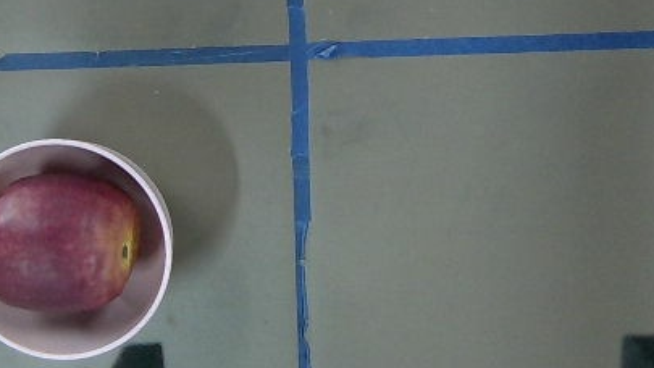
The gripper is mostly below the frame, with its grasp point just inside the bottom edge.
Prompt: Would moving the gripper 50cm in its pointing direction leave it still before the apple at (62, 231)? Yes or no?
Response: No.

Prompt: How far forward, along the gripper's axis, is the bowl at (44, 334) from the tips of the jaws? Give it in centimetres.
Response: The bowl at (44, 334): 24.1cm.

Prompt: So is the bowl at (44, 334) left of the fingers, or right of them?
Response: Left, no doubt.

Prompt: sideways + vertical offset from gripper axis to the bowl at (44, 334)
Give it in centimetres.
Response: The gripper should go 17.3cm to the left and 10.4cm down.

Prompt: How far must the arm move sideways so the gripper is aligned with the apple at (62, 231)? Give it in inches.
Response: It comes to 6.0in to the left.

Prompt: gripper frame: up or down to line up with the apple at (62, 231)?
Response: Move down.

